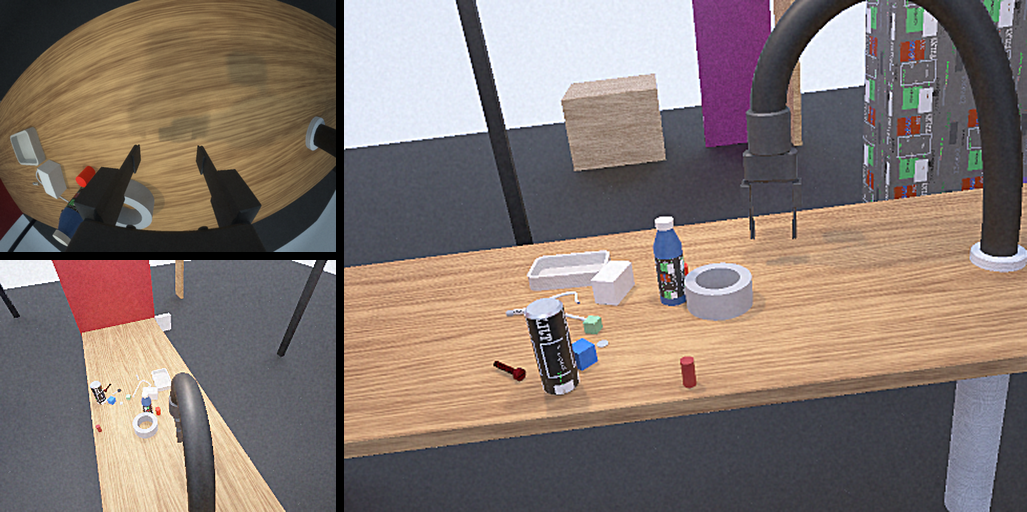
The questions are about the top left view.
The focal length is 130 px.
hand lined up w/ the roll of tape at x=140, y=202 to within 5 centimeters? no
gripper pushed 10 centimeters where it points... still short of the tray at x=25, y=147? no
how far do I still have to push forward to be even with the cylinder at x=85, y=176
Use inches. approx. 1.0 inches
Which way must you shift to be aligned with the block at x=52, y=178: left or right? left
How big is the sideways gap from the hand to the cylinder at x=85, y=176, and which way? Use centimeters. 15.5 centimeters to the left
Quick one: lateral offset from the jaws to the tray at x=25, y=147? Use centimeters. 41.6 centimeters to the left
